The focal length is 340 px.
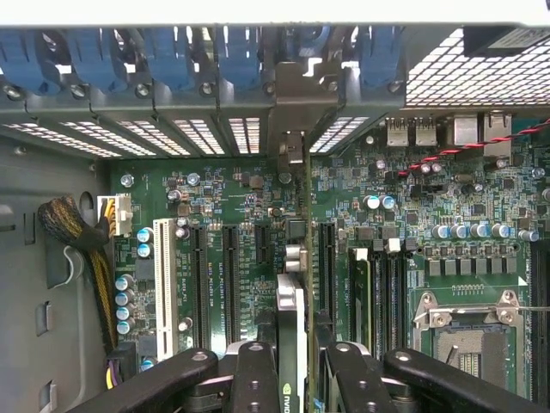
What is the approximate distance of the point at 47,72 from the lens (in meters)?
0.097

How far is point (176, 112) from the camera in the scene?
112 mm

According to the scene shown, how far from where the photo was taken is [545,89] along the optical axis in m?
0.161

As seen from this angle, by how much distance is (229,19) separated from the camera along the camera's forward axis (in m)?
0.067

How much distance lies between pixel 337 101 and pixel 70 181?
0.148m

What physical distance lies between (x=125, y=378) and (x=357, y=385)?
6.53 inches

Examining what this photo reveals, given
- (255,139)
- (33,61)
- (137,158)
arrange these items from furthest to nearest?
(137,158) > (255,139) > (33,61)

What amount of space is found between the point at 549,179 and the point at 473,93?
11.5 cm

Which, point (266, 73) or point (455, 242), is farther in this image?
point (455, 242)

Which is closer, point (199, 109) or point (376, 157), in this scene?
point (199, 109)

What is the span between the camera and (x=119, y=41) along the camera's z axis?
0.098 meters

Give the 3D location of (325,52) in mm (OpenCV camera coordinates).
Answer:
(16, -50, 105)

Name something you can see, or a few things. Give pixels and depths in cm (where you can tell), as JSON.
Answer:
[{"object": "gpu", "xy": [290, 323]}, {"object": "motherboard", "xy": [232, 206], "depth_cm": 21.6}]

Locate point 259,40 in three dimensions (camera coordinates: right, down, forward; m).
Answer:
(-0.004, -0.049, 0.097)

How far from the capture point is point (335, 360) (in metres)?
0.100

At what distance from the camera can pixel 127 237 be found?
212 millimetres

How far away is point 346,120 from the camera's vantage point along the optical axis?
0.128 meters

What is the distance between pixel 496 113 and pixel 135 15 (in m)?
0.199
